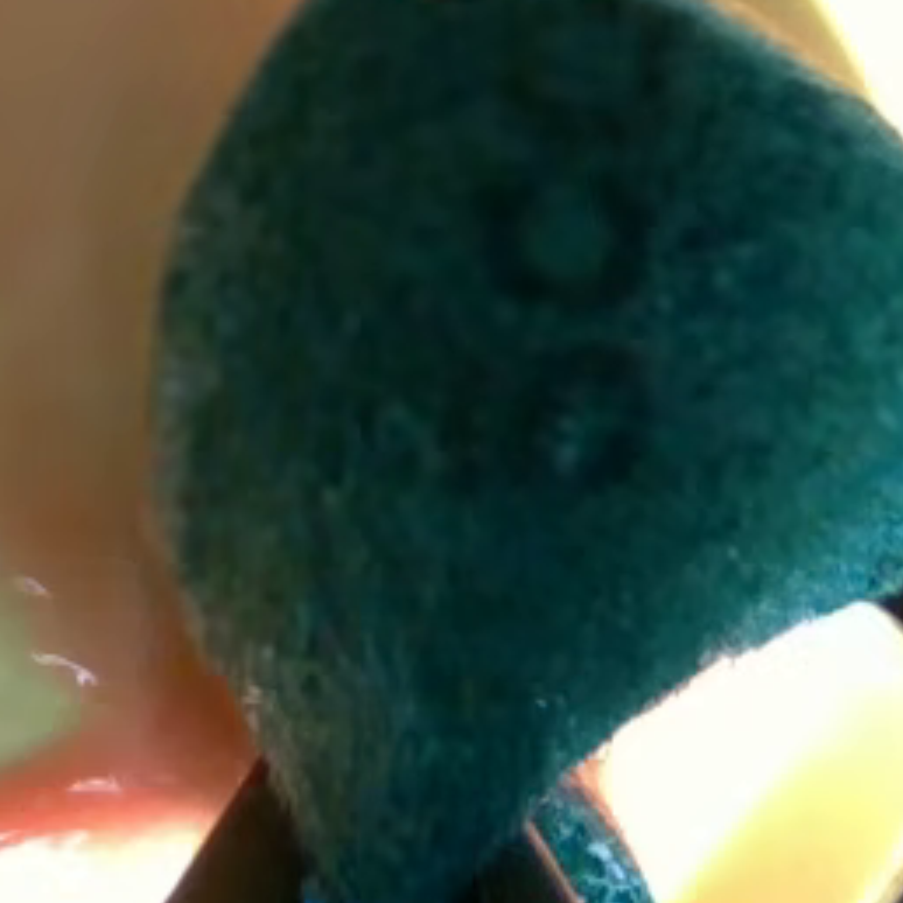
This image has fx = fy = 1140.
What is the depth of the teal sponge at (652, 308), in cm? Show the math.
Actual size ~ 6.7 cm
Opposite edges: (195, 615), (901, 142)
Size in the image = sqrt((901 - 195)**2 + (615 - 142)**2) = 850 px
Distance = focal length * actual size / size in the image = 1140 * 6.7 / 850 = 9.0 cm
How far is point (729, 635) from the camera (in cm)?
8.7
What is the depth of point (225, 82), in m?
0.082
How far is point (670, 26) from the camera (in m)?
0.085
